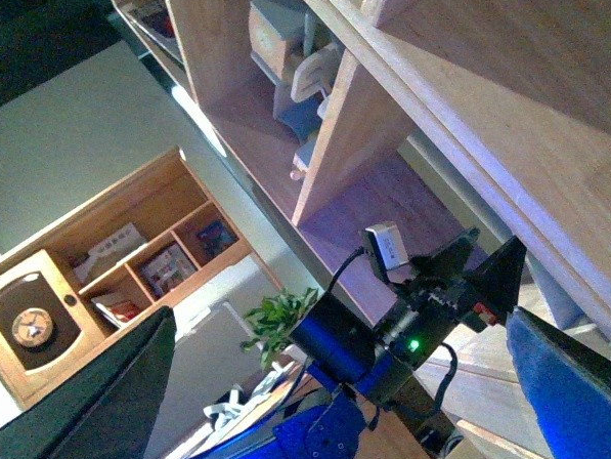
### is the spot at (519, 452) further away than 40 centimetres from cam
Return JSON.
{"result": true}

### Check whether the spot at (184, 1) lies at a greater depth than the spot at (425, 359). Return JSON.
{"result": true}

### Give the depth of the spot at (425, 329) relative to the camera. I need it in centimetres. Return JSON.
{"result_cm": 35.6}

